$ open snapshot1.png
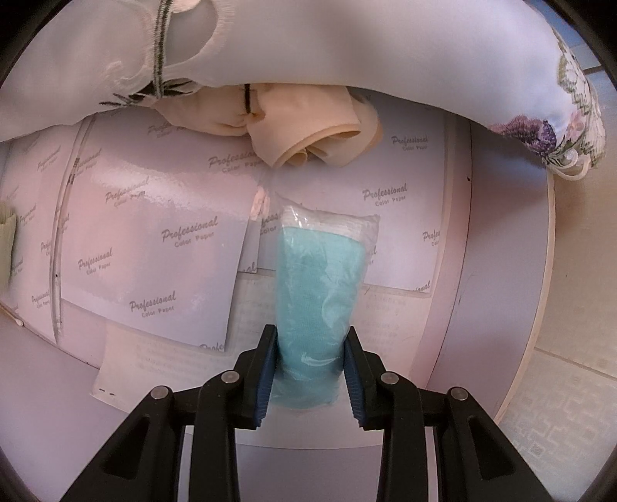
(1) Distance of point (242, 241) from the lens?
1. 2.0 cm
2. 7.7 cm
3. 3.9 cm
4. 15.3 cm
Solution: 4
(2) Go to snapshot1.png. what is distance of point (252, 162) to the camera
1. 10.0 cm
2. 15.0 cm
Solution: 2
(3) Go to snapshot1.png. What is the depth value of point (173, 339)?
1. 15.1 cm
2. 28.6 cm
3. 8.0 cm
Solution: 1
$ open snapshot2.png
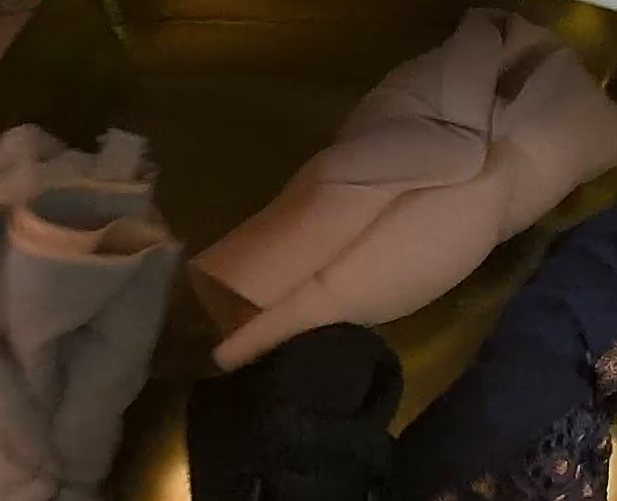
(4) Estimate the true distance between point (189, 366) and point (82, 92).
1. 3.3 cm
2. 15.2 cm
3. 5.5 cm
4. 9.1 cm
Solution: 2
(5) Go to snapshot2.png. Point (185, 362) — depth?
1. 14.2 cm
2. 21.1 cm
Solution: 2
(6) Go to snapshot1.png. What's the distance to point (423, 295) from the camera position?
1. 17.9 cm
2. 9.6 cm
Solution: 1
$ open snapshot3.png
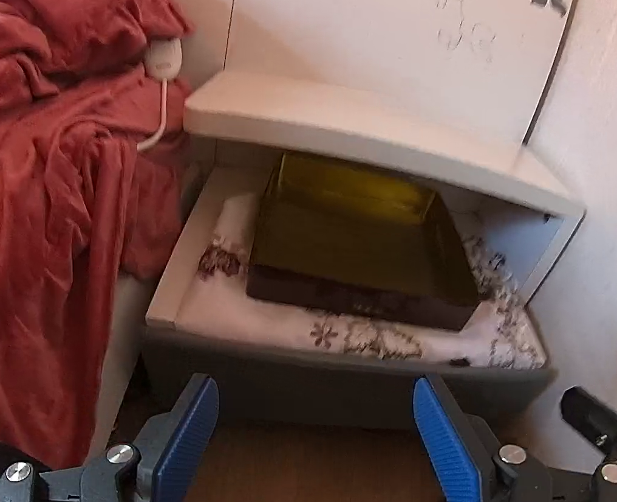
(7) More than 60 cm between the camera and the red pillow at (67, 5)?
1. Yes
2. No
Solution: 2
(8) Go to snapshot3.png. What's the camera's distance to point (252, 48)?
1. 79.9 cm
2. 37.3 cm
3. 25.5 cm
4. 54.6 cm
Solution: 4
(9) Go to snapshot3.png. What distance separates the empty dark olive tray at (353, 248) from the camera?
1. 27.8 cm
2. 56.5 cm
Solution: 2
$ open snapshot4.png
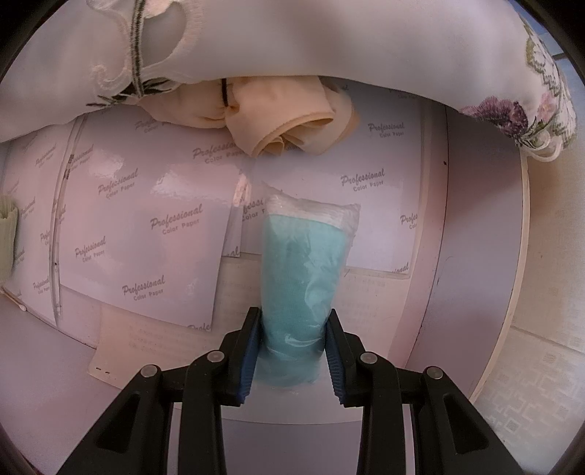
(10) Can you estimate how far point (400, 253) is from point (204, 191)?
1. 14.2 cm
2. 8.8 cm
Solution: 1
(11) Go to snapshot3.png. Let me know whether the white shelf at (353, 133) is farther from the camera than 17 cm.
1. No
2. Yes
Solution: 2
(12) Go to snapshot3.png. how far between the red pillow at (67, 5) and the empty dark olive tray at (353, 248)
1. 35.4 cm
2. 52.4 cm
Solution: 2
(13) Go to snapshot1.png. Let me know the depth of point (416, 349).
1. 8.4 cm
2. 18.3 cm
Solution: 2
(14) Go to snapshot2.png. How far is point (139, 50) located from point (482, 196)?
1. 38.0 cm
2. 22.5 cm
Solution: 2
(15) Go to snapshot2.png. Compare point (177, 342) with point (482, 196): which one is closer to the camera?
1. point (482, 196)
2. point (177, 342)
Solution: 1
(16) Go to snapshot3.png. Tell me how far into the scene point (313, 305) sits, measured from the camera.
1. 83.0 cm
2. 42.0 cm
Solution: 2
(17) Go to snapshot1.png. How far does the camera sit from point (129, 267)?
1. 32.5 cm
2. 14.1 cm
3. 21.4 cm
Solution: 2
